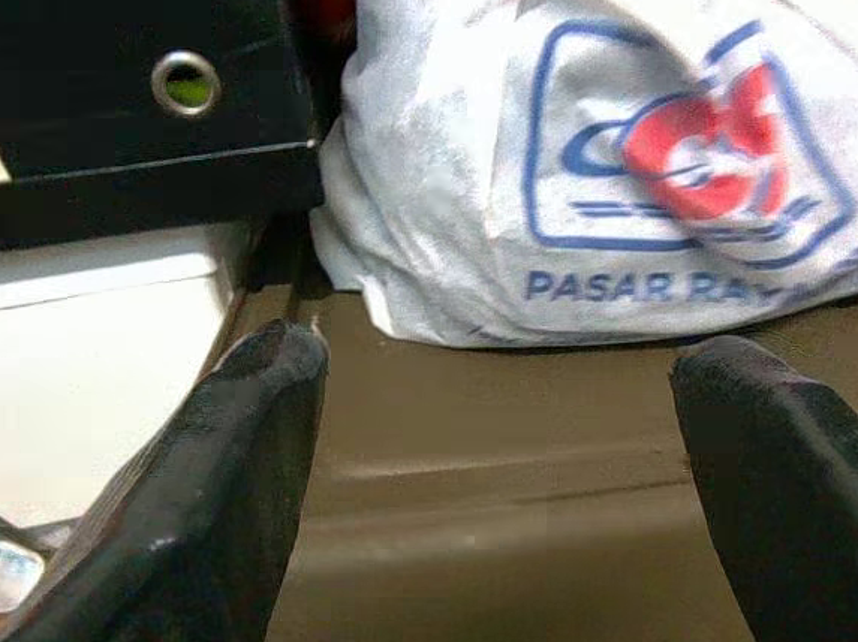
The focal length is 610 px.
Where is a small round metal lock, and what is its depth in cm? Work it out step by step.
Position in the image: (178, 60)
Edges: (151, 84), (220, 84)
Apparent span = 220 - 151 = 69 px
Actual span ≈ 2.7 cm
Depth = focal length · actual span / apparent span = 610 · 2.7 / 69 = 23.9 cm
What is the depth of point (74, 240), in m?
0.281
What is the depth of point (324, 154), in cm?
31.4
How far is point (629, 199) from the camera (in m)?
0.274
